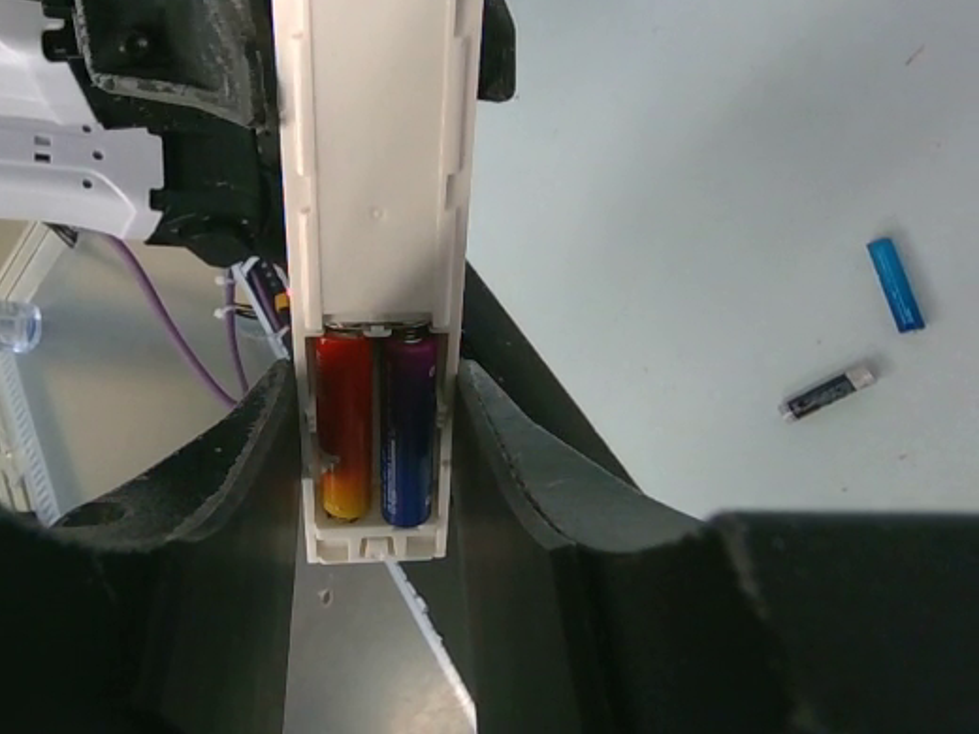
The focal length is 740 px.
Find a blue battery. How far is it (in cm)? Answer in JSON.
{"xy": [889, 270], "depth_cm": 32.8}
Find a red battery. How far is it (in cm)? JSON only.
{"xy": [345, 354], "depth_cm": 13.2}
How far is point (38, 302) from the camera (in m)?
0.836
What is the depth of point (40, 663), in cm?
3.0
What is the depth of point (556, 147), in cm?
45.2
